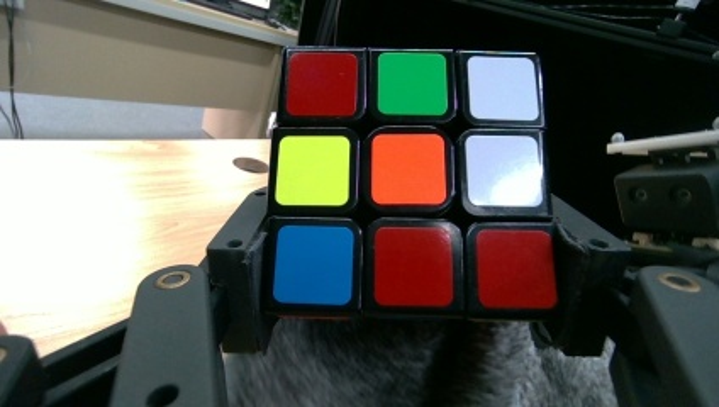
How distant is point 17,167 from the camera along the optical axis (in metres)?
0.325

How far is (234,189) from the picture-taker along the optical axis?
0.417 meters

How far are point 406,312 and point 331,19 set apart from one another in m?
1.616

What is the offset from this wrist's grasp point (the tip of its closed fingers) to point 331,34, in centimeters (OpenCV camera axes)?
(-12.3, -69.2, 138.7)

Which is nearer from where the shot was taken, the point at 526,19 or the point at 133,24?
the point at 526,19

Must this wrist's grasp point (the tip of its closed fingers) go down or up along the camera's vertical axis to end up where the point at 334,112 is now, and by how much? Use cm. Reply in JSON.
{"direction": "up", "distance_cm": 2.3}

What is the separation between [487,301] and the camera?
0.252 ft

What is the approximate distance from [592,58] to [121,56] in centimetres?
155.1

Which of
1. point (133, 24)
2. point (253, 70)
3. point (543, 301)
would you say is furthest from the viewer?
point (253, 70)

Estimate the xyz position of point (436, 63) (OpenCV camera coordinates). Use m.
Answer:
(0.018, -0.033, 0.087)

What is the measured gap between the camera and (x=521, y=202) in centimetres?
8.1

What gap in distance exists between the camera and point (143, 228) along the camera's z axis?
12.05 inches

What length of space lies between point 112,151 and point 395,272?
43.3cm

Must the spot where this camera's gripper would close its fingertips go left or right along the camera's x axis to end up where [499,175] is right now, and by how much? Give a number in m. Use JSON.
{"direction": "right", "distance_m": 0.022}

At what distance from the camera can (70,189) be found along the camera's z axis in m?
0.321

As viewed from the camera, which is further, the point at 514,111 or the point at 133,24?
the point at 133,24

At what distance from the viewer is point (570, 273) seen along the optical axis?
7.5 cm

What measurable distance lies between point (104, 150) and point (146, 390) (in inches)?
17.27

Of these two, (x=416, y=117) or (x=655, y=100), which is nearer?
(x=416, y=117)

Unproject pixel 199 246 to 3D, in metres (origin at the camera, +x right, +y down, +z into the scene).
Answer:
(-0.135, 0.036, 0.309)

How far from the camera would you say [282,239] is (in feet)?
0.270

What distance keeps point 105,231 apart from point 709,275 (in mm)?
370

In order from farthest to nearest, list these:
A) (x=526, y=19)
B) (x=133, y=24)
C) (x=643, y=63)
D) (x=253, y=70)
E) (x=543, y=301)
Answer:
1. (x=253, y=70)
2. (x=133, y=24)
3. (x=526, y=19)
4. (x=643, y=63)
5. (x=543, y=301)

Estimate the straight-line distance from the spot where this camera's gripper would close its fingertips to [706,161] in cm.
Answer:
16.0

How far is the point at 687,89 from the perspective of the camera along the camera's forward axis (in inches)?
33.25

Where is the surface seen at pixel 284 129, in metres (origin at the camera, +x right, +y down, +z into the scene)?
(-0.018, -0.017, 0.087)
